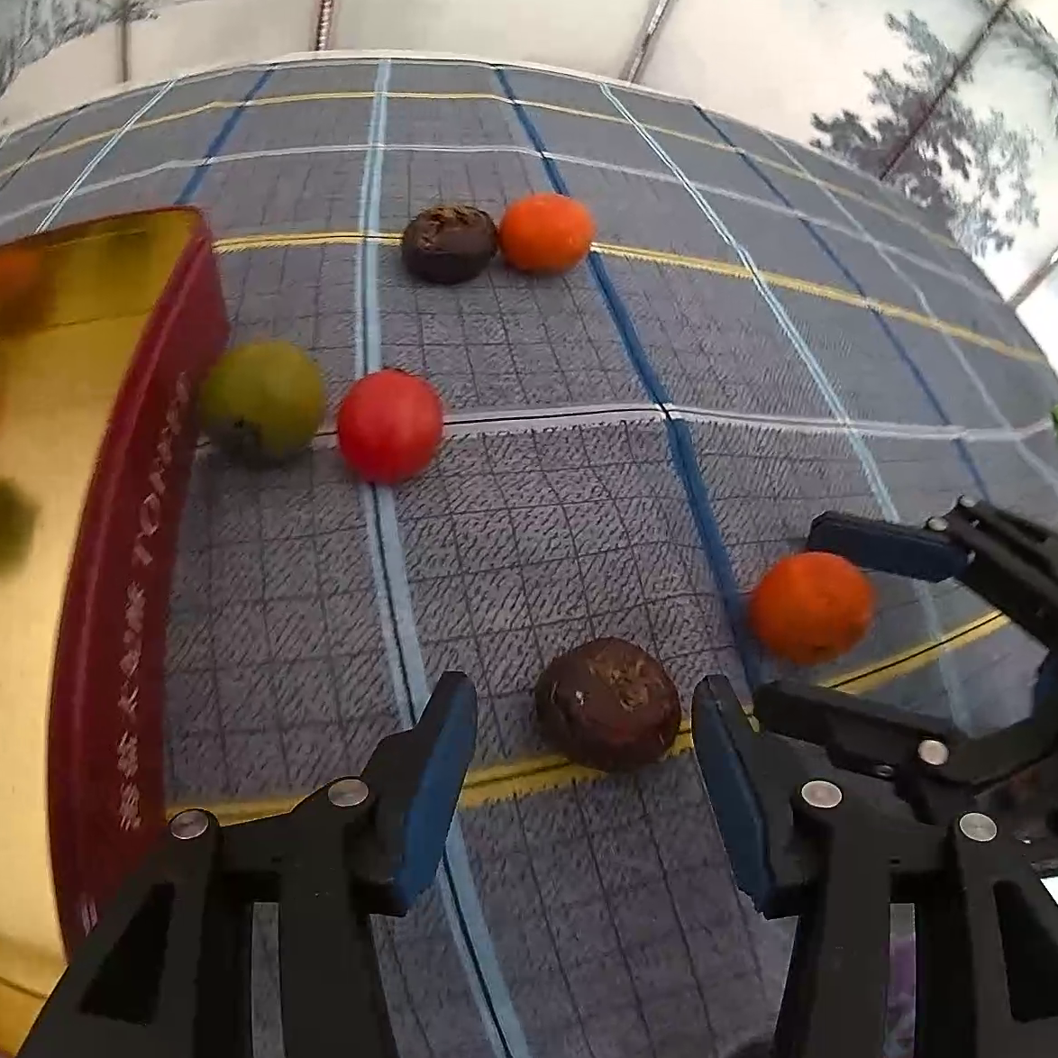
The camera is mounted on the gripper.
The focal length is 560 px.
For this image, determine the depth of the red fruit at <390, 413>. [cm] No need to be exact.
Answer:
14
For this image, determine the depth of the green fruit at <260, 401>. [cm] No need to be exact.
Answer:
13
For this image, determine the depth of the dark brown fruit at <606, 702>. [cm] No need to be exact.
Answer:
12
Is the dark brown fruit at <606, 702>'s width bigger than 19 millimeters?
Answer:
Yes.
